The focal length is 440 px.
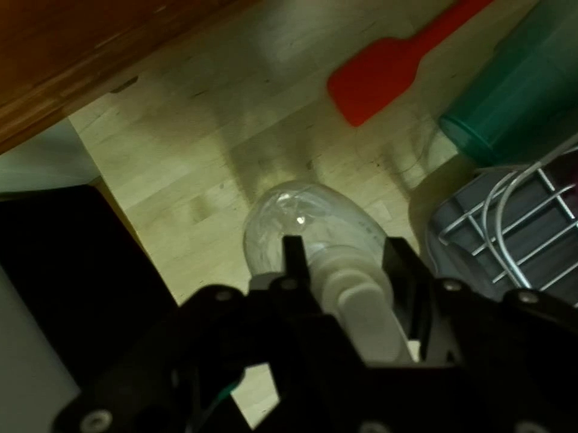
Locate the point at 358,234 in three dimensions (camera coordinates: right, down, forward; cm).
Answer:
(3.2, 0.8, 21.0)

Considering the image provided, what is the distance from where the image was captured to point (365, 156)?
0.438 meters

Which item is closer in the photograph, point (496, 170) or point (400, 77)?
point (496, 170)

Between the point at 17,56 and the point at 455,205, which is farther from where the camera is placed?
the point at 455,205

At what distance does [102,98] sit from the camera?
0.421 metres

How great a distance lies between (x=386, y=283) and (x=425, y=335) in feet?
0.097

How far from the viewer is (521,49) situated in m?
0.379

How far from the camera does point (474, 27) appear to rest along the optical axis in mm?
436

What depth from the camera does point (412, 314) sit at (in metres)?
0.140

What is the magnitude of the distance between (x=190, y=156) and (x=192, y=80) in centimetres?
7.3

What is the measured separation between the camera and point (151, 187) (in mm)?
429

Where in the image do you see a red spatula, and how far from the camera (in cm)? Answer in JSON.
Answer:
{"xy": [379, 74], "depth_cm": 42.8}

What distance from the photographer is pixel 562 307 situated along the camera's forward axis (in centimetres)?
12.0

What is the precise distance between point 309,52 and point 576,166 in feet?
0.829

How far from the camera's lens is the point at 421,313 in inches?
5.30

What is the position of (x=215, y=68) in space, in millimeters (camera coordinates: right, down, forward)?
(-72, -143, 425)

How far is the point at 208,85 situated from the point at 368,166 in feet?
0.574

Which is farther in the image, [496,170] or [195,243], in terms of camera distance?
[195,243]
